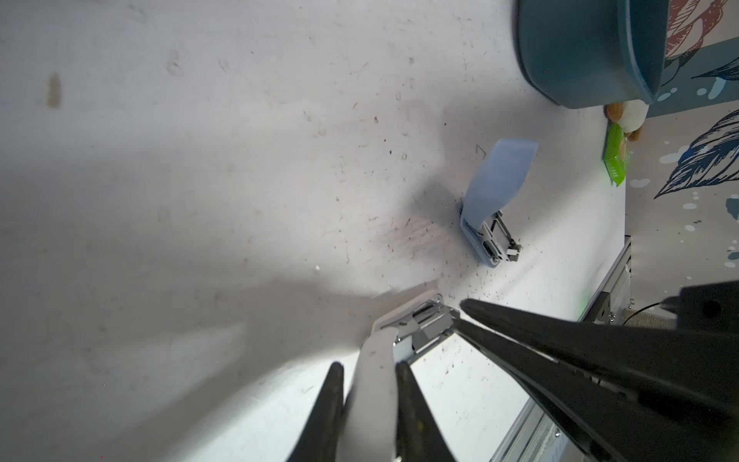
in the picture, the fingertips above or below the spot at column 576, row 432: Above.
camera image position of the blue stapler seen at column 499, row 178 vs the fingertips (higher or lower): Higher.
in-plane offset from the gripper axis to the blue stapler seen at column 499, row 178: 60 millimetres right and 53 millimetres up.
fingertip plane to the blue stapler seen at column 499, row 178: 51 millimetres.
